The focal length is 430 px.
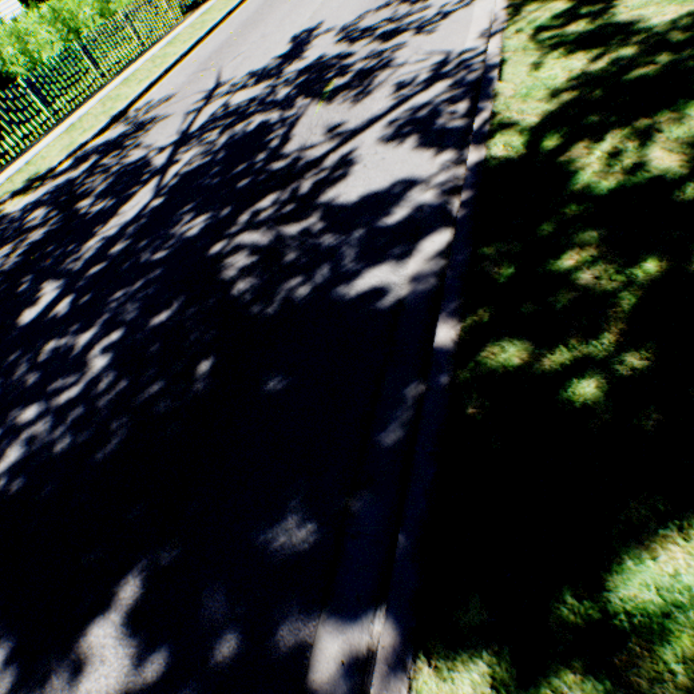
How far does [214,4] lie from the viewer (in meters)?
16.1

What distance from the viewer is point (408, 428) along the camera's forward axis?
267 cm

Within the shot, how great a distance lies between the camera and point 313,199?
15.7 feet

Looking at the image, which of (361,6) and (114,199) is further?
(361,6)

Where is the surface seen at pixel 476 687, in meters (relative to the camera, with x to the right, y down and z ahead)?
(0.52, 1.37, 1.73)

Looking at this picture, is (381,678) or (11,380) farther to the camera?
(11,380)

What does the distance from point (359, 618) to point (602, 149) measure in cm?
382

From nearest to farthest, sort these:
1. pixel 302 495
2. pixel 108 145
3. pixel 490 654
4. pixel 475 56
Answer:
pixel 490 654, pixel 302 495, pixel 475 56, pixel 108 145

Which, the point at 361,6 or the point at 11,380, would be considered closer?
the point at 11,380

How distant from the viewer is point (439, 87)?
216 inches

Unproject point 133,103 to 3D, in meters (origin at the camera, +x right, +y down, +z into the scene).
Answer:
(-5.43, -6.17, 10.74)

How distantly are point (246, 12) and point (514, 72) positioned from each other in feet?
40.9

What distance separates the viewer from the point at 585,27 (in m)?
4.89

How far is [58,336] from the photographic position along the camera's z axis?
4.80 m

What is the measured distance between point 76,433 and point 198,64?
1115cm

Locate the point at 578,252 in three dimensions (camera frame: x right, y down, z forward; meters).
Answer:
(1.57, -0.65, 2.93)

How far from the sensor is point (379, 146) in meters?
5.05

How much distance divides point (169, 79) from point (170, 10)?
7954 mm

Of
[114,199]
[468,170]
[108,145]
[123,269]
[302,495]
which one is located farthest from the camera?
[108,145]

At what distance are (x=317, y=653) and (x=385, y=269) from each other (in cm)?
271

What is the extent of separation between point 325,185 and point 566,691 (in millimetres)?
4665

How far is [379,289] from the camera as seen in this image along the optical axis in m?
3.53

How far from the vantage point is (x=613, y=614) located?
1.73 meters
